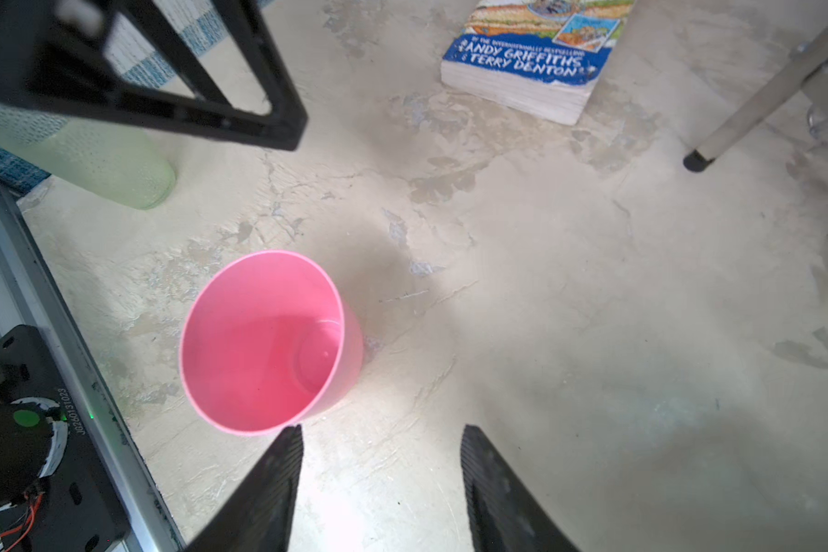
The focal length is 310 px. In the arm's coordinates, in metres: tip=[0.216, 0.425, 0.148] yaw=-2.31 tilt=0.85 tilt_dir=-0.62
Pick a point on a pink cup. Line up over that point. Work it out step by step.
Pink cup: pixel (271, 338)
Spot straight below the gripper: (403, 424)
Offset right in the image ≈ -0.089 m
Offset up in the image ≈ 0.053 m
Image right, in the arm's axes = (cos(yaw), sin(yaw)) = (cos(-2.31), sin(-2.31)) = (-0.674, -0.739)
Image up, in the arm's axes = (-sin(yaw), cos(yaw)) = (0.739, -0.674)
Move = offset right × image right + offset up × image up = -0.089 × (-0.674, -0.739) + 0.053 × (0.739, -0.674) = (0.099, 0.030) m
Target = tip + move = (0.216, 0.425) + (0.099, 0.030) = (0.315, 0.455) m
Length of the move = √(0.099² + 0.030²) = 0.103 m
Lined up to begin with (within 0.02 m)? 0.103 ≥ 0.02, so no
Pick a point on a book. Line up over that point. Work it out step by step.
Book: pixel (529, 54)
Spot straight below the gripper: (403, 424)
Offset right in the image ≈ 0.118 m
Offset up in the image ≈ 0.274 m
Image right, in the arm's axes = (cos(yaw), sin(yaw)) = (cos(-2.31), sin(-2.31)) = (-0.674, -0.739)
Image up, in the arm's axes = (-sin(yaw), cos(yaw)) = (0.739, -0.674)
Move = offset right × image right + offset up × image up = 0.118 × (-0.674, -0.739) + 0.274 × (0.739, -0.674) = (0.123, -0.272) m
Target = tip + move = (0.216, 0.425) + (0.123, -0.272) = (0.339, 0.153) m
Length of the move = √(0.123² + (-0.272)²) = 0.299 m
Lined up to begin with (within 0.02 m)? 0.299 ≥ 0.02, so no
